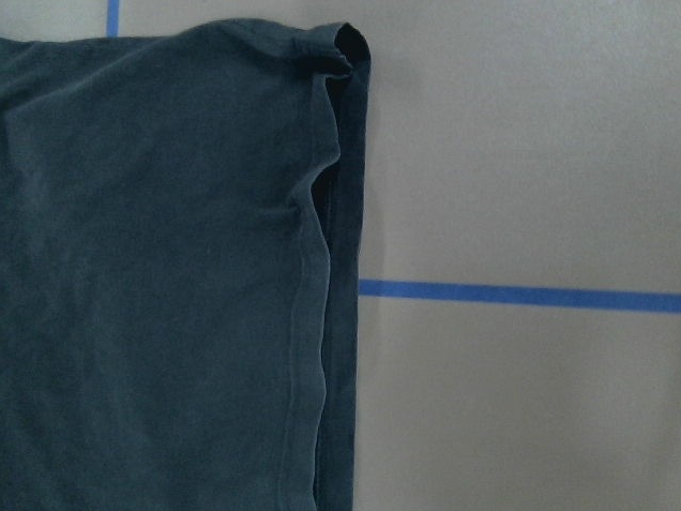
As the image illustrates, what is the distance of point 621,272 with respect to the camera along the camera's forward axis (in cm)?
25.4

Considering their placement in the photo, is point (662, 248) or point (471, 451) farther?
point (471, 451)

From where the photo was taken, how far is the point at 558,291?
262 mm

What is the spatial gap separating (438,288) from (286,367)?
0.101 metres

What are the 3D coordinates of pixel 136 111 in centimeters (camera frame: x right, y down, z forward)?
(-13.2, -9.3, 32.2)

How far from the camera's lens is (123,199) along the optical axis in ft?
1.060

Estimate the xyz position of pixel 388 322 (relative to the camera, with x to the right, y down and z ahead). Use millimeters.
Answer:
(28, 39, 288)

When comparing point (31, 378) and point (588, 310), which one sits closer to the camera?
point (588, 310)

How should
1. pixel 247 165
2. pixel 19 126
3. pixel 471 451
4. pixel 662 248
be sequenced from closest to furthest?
pixel 662 248 < pixel 471 451 < pixel 247 165 < pixel 19 126

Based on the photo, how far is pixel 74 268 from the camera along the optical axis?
33.1 cm

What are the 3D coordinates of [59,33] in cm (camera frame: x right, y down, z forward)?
(-20.6, -16.3, 36.3)

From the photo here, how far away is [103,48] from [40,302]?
0.599ft

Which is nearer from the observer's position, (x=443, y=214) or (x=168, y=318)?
(x=443, y=214)

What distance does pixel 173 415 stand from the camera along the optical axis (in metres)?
0.312

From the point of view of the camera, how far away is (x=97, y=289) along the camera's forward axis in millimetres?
326

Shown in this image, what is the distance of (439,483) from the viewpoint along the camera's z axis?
0.907 ft

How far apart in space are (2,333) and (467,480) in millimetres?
333

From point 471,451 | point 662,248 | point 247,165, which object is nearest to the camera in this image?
point 662,248

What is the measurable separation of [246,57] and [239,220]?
0.330 feet

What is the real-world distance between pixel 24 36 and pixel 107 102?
0.116 meters

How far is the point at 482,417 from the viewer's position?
27.1 cm

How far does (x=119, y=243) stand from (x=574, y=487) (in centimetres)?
30.1

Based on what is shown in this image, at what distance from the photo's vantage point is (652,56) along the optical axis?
0.830 feet
